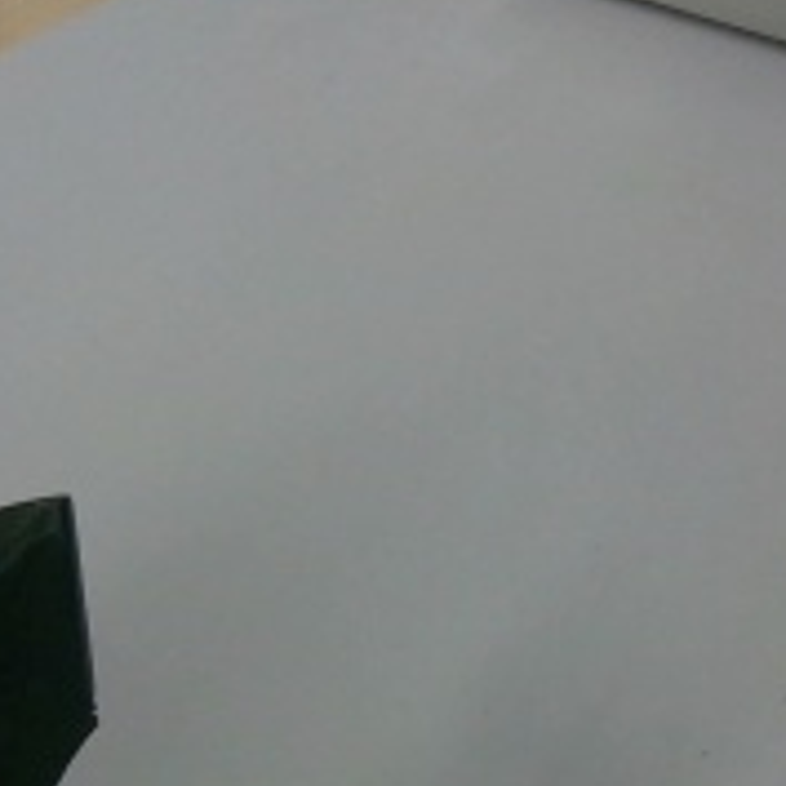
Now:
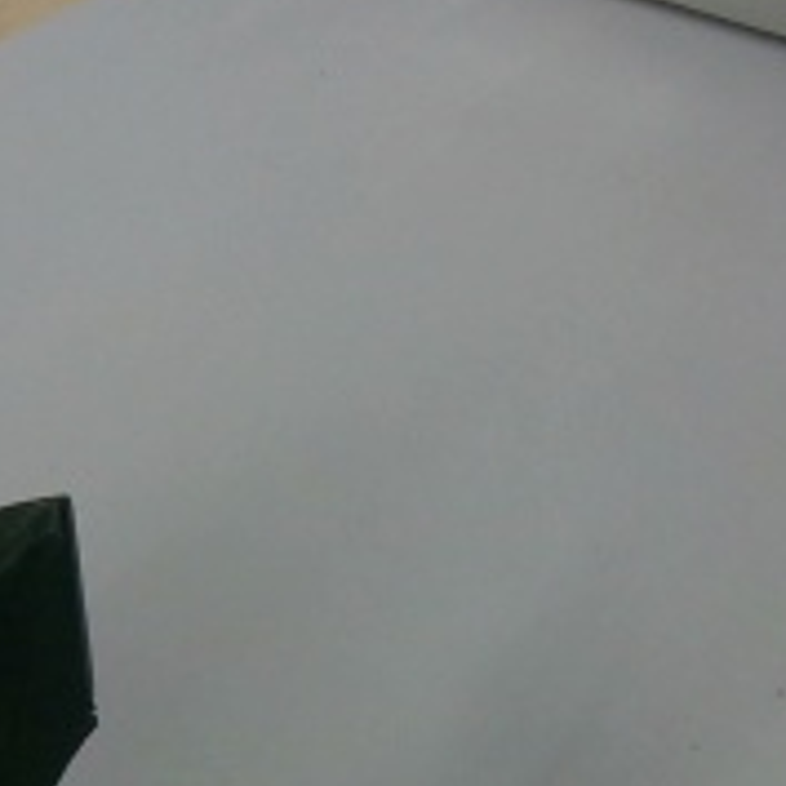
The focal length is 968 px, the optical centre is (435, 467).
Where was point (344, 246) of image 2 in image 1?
[348, 250]
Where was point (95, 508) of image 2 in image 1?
[95, 508]
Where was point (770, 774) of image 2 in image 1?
[773, 777]
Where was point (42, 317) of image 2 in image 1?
[47, 320]
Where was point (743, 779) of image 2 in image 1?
[746, 781]
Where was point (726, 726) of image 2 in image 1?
[729, 728]
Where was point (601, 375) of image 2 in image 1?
[604, 378]
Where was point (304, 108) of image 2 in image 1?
[308, 113]
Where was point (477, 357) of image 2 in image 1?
[480, 360]
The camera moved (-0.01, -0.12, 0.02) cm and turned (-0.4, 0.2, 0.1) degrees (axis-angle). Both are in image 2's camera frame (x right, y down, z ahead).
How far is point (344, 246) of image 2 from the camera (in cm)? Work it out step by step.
Match in image 1: (348, 250)
Lens distortion: small
Without the rotation = (348, 250) rotated by (0.4, -0.2, -0.1) degrees = (344, 243)
Parallax in y = 243 − 246 = -3 px, too small to triangulate
Estimated depth ≈ 28.8 cm
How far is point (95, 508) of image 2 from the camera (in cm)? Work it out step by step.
Match in image 1: (95, 508)
Lens distortion: small
Without the rotation = (95, 508) rotated by (0.4, -0.2, -0.1) degrees = (91, 502)
Parallax in y = 502 − 508 = -6 px, too small to triangulate
Estimated depth ≈ 22.8 cm
